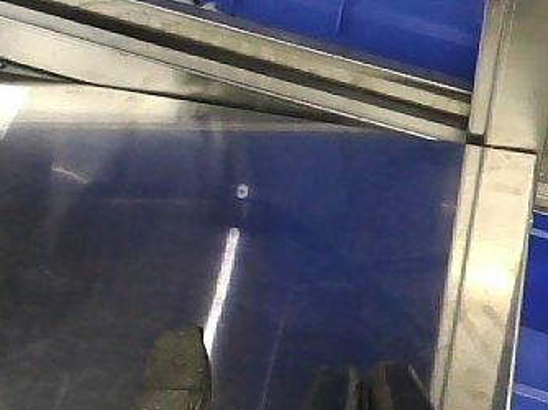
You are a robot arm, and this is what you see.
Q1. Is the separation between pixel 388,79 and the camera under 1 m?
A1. Yep.

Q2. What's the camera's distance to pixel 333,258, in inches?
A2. Approx. 21.2 in.

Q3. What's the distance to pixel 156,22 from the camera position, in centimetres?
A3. Approx. 74.5 cm.

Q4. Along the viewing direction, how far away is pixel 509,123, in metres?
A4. Approx. 0.646 m.

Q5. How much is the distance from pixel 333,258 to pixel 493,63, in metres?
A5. Approx. 0.215 m.

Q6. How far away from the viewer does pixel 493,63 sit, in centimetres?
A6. Approx. 62.5 cm.

